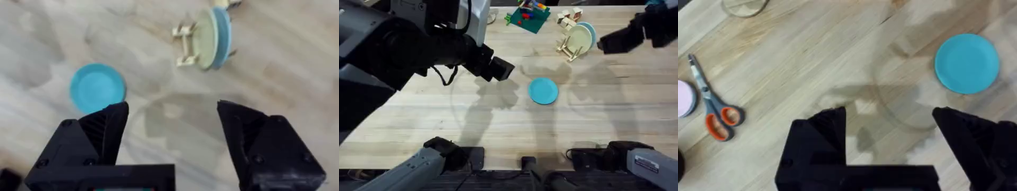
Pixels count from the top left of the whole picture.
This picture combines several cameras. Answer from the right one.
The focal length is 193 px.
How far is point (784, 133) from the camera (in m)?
0.40
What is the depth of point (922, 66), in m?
0.38
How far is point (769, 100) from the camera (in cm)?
40.6
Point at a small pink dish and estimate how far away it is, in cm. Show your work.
Position in the image: (686, 99)
Endpoints: (688, 81), (688, 115)
Span in the image = 115 − 81 = 34 px
Real span ≈ 7.1 cm
Depth = focal length × real span / span in the image = 193 × 7.1 / 34 = 40.3 cm
